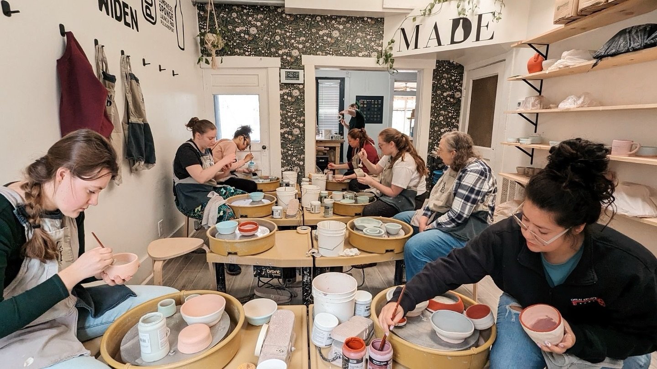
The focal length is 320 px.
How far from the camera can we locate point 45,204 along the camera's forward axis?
3.60 ft

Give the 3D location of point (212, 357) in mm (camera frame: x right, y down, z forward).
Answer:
(-349, 523, 963)

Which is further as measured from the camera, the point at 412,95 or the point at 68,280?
the point at 412,95

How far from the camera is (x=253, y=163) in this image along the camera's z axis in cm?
384

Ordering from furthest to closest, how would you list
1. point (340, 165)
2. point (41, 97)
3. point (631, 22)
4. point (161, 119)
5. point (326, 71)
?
point (326, 71)
point (340, 165)
point (161, 119)
point (631, 22)
point (41, 97)

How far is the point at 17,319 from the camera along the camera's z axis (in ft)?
2.93

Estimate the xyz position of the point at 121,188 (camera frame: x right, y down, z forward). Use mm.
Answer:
(-1555, 29, 2402)

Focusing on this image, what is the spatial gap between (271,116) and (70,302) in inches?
144

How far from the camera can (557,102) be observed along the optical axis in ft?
10.1

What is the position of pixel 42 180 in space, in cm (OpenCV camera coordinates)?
(-95, -1, 107)

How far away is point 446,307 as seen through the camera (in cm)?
123

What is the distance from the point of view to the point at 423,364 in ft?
3.22

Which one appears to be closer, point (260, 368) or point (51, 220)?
point (260, 368)

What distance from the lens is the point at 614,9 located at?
2.20 meters

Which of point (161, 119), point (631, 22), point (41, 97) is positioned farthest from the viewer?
point (161, 119)

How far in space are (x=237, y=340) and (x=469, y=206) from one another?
1.57 metres

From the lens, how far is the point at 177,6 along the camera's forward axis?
3.57 meters

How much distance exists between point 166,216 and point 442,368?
118 inches

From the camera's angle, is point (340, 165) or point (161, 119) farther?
point (340, 165)

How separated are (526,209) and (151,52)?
3.20 m

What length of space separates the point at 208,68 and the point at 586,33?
4174 mm

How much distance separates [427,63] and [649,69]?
2.60 m

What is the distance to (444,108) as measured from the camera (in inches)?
187
